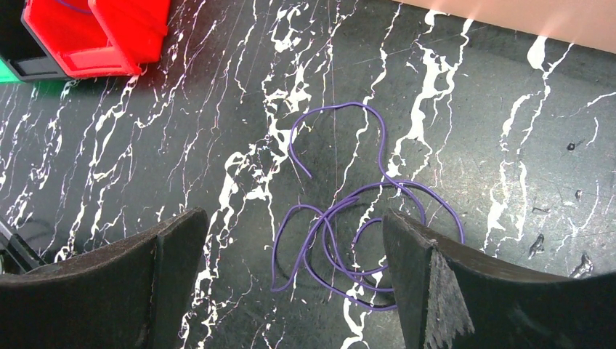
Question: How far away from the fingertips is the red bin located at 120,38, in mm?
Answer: Approx. 266 mm.

